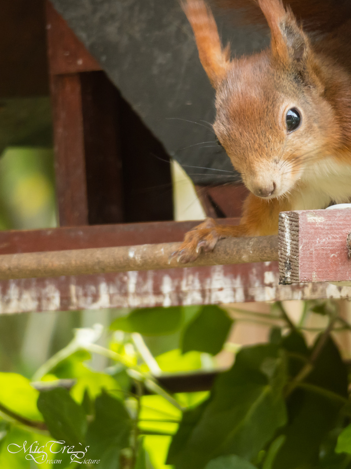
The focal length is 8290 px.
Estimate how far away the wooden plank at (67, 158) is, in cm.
364.4
